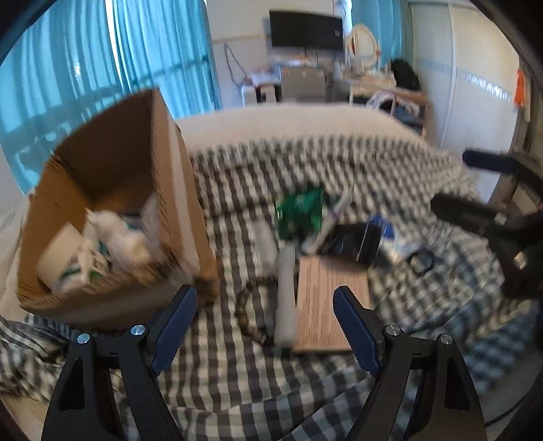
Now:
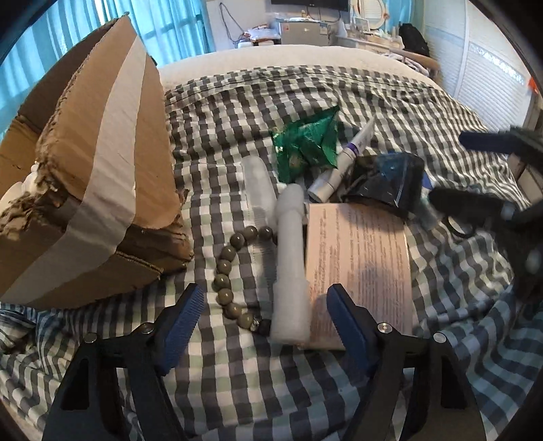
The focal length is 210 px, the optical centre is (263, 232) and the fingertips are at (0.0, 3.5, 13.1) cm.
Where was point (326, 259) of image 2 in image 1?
[311, 294]
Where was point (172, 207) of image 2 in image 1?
[212, 263]
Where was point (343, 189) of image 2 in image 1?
[326, 245]
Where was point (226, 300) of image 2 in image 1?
[243, 324]
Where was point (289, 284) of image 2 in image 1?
[286, 311]
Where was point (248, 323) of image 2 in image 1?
[259, 338]
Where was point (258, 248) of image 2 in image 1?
[265, 289]
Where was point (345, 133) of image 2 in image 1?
[330, 199]
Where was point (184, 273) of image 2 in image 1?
[212, 305]
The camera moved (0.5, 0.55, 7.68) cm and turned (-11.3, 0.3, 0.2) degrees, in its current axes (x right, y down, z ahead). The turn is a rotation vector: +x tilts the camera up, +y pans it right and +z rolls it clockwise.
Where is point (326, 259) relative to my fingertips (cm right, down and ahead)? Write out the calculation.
In image 1: (311, 294)
Lens distortion: small
Corrected for the turn = (311, 294) rotated by (11.3, -0.3, -0.2) degrees = (308, 251)
Disparity in x = 308 - 326 = -18 px
Pixels from centre = 308 - 263 = 45 px
Depth = (focal length · move right - pixels from centre · move ahead) / disparity = (210 · 0.5 - 45 · 7.68) / (-18) = (105 - 345.6) / (-18) = -240.6 / (-18) = 13.4 cm
Right of the camera ≈ 4.2 cm
Down from the camera ≈ 1.8 cm
From the fingertips = (right, down, depth) - fingertips = (4.2, 1.8, 13.4) - (0.0, 3.5, 13.1) = (4.2, -1.7, 0.3) cm
Between the fingers? maybe
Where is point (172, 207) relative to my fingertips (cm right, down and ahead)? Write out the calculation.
In image 1: (212, 263)
Lens distortion: too large to triangulate
Estimated depth ≈ 11.4 cm
Right of the camera ≈ -5.4 cm
Down from the camera ≈ -1.5 cm
From the fingertips = (right, down, depth) - fingertips = (-5.4, -1.5, 11.4) - (0.0, 3.5, 13.1) = (-5.4, -5.0, -1.7) cm
Between the fingers? no
